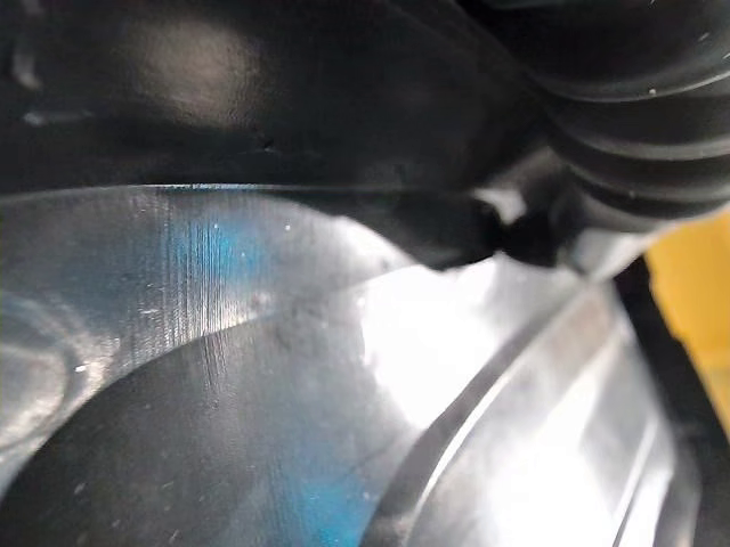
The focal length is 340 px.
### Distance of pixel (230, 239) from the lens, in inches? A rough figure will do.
Approximately 3 in

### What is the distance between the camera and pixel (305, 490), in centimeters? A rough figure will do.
Approximately 7 cm

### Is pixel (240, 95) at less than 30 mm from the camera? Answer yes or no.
No

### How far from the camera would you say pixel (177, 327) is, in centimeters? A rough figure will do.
Approximately 6 cm

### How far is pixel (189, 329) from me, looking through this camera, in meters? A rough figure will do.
Approximately 0.07 m

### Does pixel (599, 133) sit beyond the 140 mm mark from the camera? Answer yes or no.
No

